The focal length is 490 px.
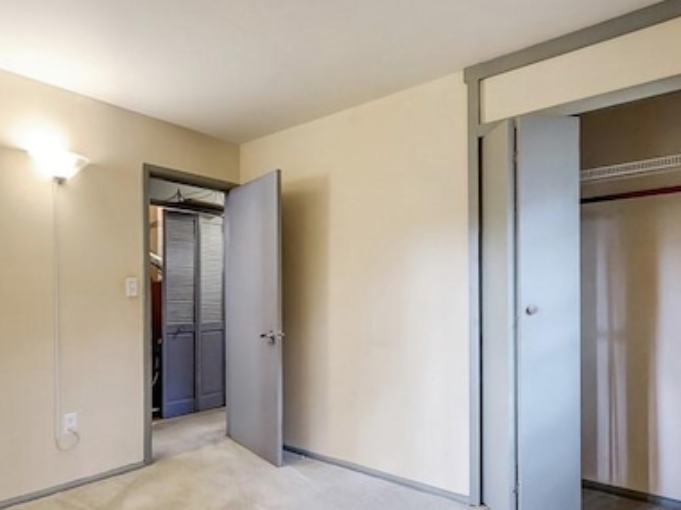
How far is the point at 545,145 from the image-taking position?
2.54 metres

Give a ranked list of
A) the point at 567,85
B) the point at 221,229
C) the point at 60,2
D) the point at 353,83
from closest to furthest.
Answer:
the point at 60,2 < the point at 567,85 < the point at 353,83 < the point at 221,229

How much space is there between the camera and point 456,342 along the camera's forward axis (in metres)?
2.84

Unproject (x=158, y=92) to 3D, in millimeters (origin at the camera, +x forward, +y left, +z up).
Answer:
(3031, 1123, 985)

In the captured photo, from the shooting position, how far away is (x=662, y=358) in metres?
2.85

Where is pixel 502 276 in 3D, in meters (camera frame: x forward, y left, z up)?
(2.57, -0.80, -0.12)

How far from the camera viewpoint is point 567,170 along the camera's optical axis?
8.33 feet

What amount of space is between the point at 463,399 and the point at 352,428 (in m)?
0.86

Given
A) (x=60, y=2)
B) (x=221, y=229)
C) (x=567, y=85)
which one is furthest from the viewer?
(x=221, y=229)

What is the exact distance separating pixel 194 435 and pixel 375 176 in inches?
101

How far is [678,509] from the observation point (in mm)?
2721

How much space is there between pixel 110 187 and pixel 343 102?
5.30 ft

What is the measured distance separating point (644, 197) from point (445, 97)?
4.13ft

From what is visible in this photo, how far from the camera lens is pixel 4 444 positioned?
8.20 ft

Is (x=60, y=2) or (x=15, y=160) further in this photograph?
(x=15, y=160)

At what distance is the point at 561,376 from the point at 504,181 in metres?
1.00

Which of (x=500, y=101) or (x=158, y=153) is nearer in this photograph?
(x=500, y=101)

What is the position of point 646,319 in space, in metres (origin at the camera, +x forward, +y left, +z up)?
(2.92, -1.71, -0.38)

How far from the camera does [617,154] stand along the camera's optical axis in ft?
10.2

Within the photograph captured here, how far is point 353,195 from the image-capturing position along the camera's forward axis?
3.39 meters

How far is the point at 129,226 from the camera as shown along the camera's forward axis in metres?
3.23

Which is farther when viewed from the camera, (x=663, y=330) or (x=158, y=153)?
(x=158, y=153)

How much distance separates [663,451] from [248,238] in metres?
2.90
